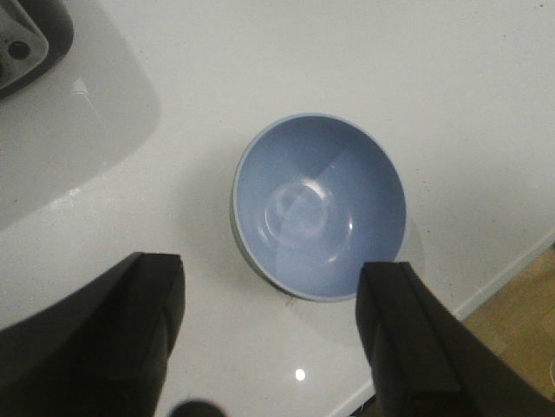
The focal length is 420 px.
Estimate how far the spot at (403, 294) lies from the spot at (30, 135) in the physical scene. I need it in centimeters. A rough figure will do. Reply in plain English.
Measured point to point, the spot at (30, 135) and the spot at (403, 294) are 36 centimetres apart.
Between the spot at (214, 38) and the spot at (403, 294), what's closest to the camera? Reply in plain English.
Between the spot at (403, 294) and the spot at (214, 38), the nearer to the camera turns out to be the spot at (403, 294).
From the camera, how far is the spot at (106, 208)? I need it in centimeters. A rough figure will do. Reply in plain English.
Looking through the camera, the spot at (106, 208) is about 35 centimetres away.
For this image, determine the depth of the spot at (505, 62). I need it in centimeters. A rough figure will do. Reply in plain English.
From the lens, the spot at (505, 62) is about 43 centimetres away.
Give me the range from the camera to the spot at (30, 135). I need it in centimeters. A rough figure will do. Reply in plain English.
As far as I can tell, the spot at (30, 135) is 36 centimetres from the camera.
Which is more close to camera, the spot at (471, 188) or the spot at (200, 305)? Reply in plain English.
Between the spot at (471, 188) and the spot at (200, 305), the one closer to the camera is the spot at (200, 305).
